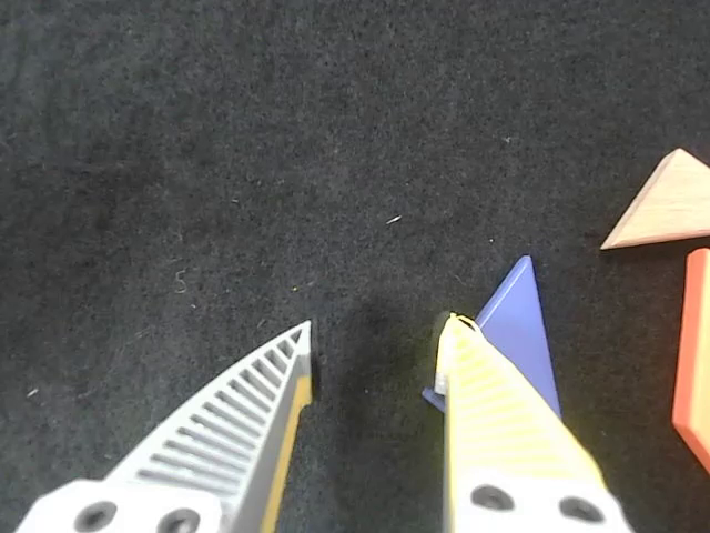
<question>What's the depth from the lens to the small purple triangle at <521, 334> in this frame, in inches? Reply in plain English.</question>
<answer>From the viewpoint of this photo, the small purple triangle at <521, 334> is 5.4 in away.</answer>
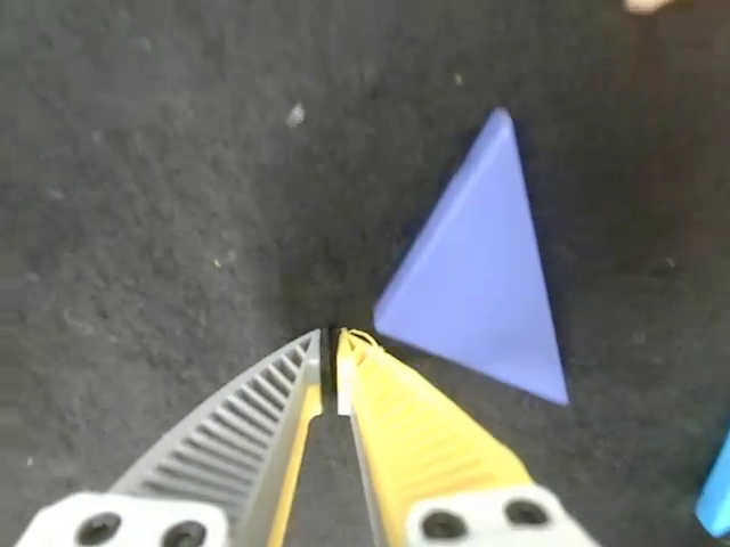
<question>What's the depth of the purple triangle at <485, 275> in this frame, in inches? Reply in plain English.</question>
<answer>From the viewpoint of this photo, the purple triangle at <485, 275> is 4.3 in away.</answer>
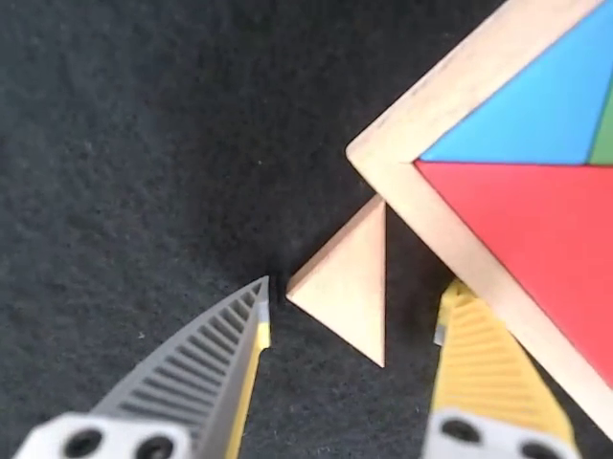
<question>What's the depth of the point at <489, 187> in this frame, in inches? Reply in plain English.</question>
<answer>From the viewpoint of this photo, the point at <489, 187> is 3.8 in away.</answer>
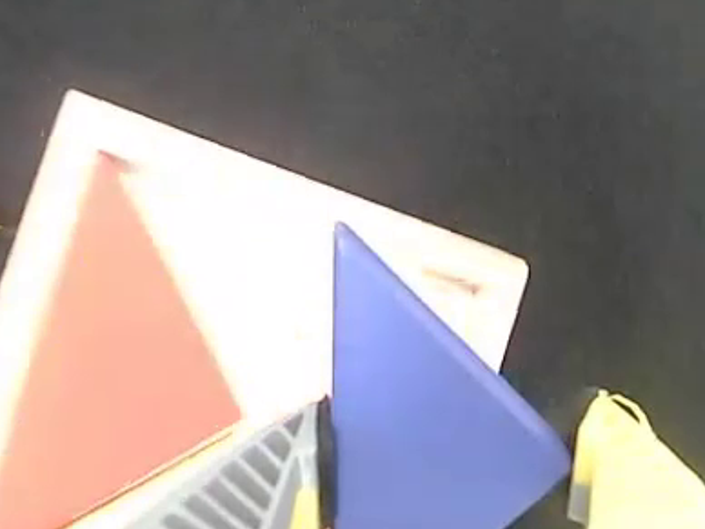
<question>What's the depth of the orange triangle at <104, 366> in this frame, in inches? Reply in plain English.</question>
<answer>From the viewpoint of this photo, the orange triangle at <104, 366> is 7.5 in away.</answer>
